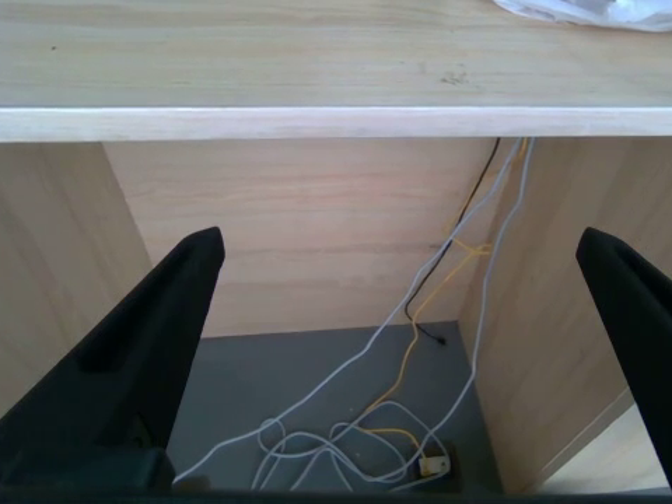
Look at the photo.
Which lies at a shorter distance from the camera: the spot at (111,126) or the spot at (262,384)?
The spot at (111,126), I think.
Camera distance of the spot at (45,56)?
The depth is 10.1 in.
Answer this for the image: the spot at (464,375) closer to the camera than the spot at (409,83)?
No
What distance separates the spot at (360,443) from the camera?
I'd say 41.2 in.
What is the direct line distance between the spot at (633,461) and the spot at (464,375)?
17.0 in
please estimate depth for the spot at (633,461)
I'd say 30.0 in.
how far is the spot at (45,56) from the spot at (111,126) in real life
roughly 3.1 in
Give me the direct distance from the spot at (360,443) to the spot at (262,384).
approx 10.9 in
